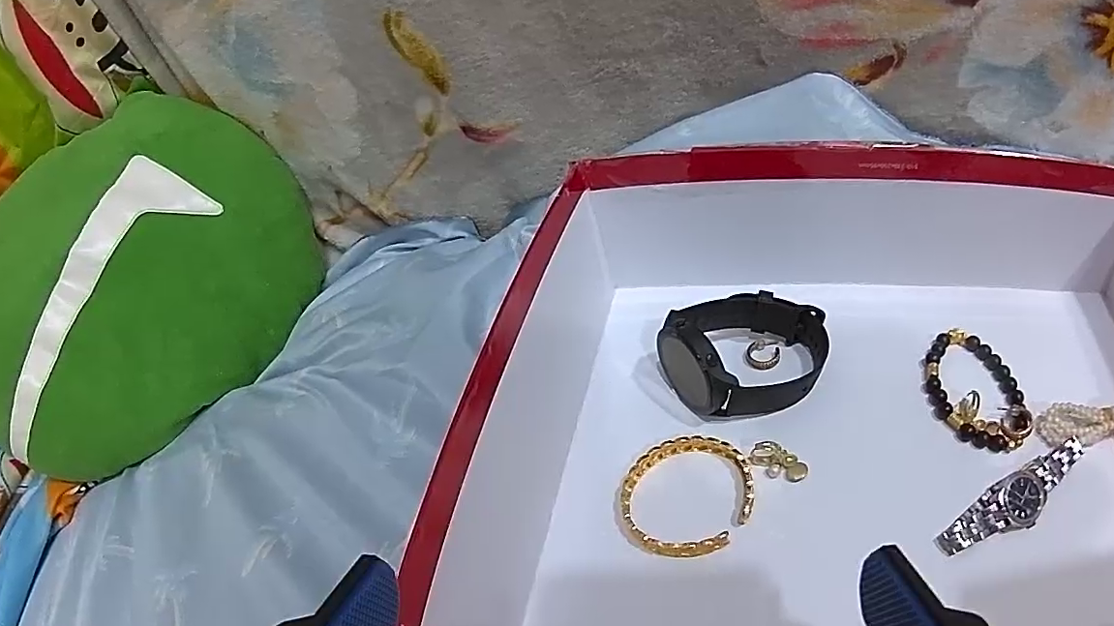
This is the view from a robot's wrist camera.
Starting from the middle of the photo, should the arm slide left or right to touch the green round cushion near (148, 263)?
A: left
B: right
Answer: A: left
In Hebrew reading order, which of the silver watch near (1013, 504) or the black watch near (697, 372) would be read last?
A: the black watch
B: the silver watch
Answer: A: the black watch
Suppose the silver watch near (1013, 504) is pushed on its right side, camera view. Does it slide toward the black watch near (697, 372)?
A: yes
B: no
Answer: A: yes
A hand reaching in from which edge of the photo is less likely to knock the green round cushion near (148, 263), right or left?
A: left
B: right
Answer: B: right
